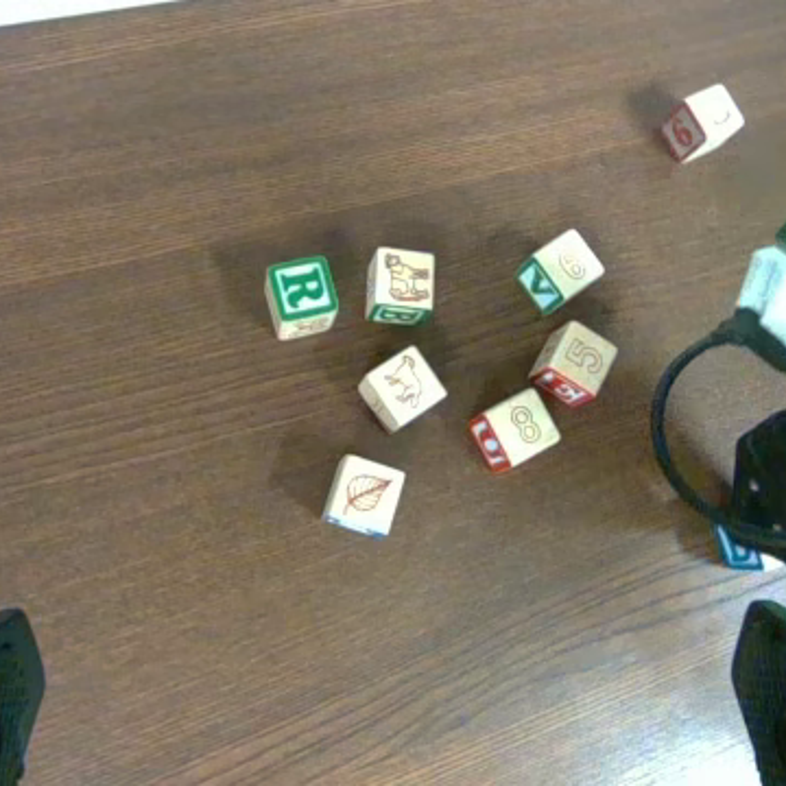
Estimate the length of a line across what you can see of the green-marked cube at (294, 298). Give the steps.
True size ≈ 3.3 cm
Endpoints: (270, 305), (336, 289)
Size in the image = √((336 − 270)² + (305 − 289)²) = 68 px
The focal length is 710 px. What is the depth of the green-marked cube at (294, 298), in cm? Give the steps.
Distance from the camera = focal length × true size / size in the image = 710 × 3.3 / 68 = 34.5 cm
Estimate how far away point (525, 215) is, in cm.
41.8
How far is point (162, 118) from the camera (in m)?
0.386
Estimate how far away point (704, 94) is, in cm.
42.5
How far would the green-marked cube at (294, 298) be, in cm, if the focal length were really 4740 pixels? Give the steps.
Distance from the camera = focal length × true size / size in the image = 4740 × 3.3 / 68 = 230.0 cm
